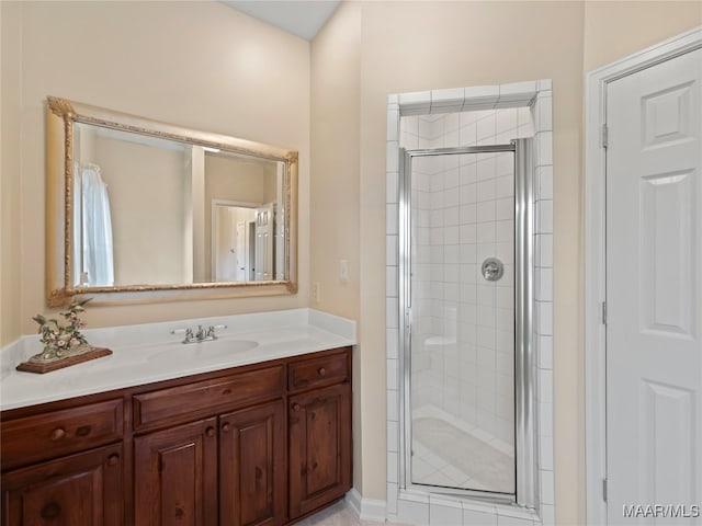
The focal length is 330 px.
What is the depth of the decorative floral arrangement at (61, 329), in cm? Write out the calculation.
Edges: (91, 298), (34, 356)
True span ≈ 34.1 cm
Span in the image = √((91 − 34)² + (356 − 298)²) = 81 px
Depth = focal length × true span ÷ span in the image = 330 × 34.1 ÷ 81 = 138.9 cm
